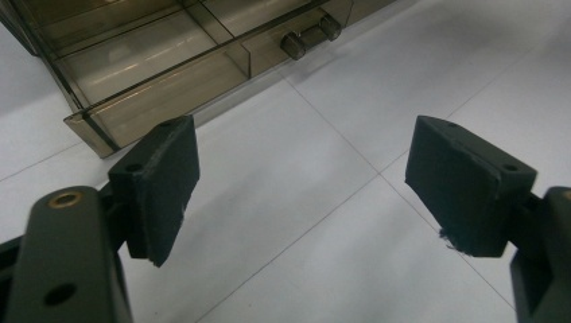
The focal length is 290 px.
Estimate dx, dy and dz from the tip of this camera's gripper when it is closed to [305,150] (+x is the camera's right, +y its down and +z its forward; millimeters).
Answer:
(4, -1, 30)

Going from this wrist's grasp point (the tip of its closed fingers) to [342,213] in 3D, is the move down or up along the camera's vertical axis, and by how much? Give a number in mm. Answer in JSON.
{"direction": "down", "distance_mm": 27}

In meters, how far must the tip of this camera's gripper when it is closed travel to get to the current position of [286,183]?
0.026

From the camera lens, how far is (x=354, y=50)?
0.171 meters

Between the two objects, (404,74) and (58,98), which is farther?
(404,74)

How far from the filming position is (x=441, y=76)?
0.546 feet

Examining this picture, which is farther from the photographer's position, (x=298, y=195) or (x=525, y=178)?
(x=298, y=195)

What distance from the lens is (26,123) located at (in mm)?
132

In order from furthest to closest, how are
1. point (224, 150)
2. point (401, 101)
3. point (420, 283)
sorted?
point (401, 101), point (224, 150), point (420, 283)

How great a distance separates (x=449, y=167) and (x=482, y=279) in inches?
2.78

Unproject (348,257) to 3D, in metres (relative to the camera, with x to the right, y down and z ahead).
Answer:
(0.025, 0.038, 0.116)

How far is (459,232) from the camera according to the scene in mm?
73

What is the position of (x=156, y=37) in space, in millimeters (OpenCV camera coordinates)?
(-72, -70, 163)

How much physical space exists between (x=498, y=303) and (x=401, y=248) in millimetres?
41

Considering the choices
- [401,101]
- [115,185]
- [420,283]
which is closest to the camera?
[115,185]

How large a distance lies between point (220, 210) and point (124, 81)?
3.37 inches

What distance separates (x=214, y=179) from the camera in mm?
127

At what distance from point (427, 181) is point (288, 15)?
98 mm

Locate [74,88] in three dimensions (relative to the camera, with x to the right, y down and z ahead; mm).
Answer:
(-103, -36, 142)

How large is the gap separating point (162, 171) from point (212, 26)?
130 millimetres

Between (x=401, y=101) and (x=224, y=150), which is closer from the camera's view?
(x=224, y=150)

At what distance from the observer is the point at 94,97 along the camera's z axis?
14.1cm

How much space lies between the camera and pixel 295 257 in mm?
114

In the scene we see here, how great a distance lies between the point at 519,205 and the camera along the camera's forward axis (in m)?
0.064

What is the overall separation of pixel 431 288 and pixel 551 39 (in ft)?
0.618

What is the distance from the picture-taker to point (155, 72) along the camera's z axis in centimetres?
15.2

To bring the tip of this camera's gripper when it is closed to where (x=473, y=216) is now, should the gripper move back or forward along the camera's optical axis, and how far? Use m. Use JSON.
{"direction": "back", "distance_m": 0.039}
